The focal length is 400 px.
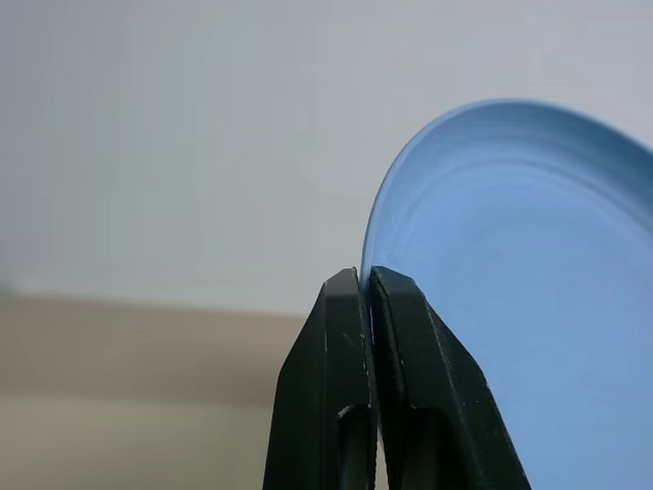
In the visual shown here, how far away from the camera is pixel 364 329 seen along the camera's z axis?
0.074 m

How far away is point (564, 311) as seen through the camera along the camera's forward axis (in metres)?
0.142

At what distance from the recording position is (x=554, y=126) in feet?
0.523

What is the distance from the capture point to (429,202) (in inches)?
5.40

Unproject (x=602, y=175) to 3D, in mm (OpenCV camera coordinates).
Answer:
(118, -30, 170)

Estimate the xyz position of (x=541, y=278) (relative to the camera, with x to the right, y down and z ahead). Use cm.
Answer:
(7.8, 1.2, 14.6)

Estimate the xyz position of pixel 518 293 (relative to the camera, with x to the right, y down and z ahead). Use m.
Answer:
(0.067, 0.017, 0.139)

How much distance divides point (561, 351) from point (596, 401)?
0.018 meters

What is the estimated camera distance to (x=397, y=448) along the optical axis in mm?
63

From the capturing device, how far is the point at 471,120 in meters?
0.146

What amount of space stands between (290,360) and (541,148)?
0.147 m

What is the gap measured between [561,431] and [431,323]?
8.1cm

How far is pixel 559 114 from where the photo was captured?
0.157 metres

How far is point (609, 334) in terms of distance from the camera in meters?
0.143

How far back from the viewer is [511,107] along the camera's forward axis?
0.152 m

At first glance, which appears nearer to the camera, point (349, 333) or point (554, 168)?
point (349, 333)

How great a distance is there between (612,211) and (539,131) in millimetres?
51

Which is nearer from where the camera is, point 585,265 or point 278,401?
point 278,401

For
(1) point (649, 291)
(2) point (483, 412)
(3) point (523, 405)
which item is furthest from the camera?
(1) point (649, 291)

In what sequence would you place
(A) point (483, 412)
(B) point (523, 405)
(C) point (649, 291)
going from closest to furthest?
(A) point (483, 412) → (B) point (523, 405) → (C) point (649, 291)

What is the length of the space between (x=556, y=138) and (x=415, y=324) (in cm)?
13.3
